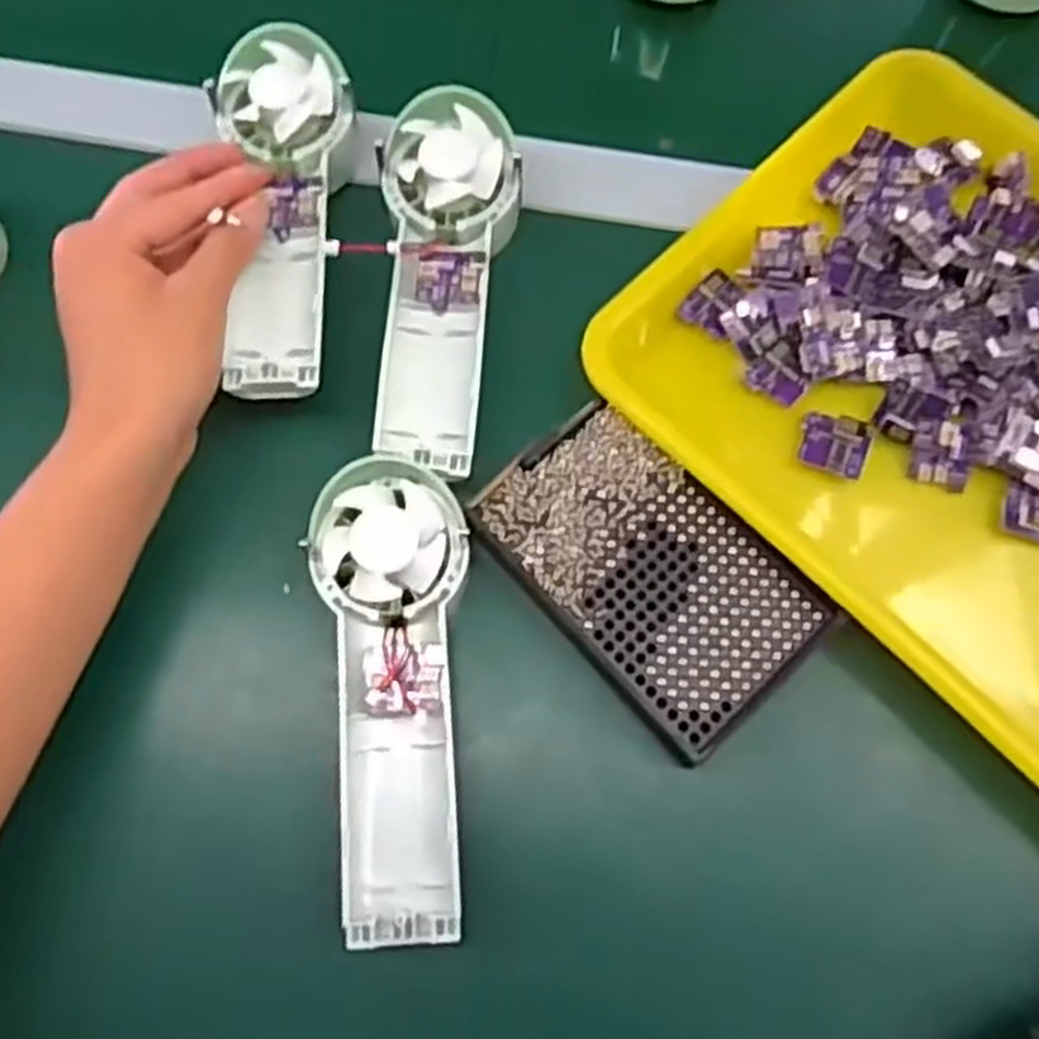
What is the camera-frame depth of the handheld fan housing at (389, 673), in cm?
36.3
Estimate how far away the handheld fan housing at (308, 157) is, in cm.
43.6
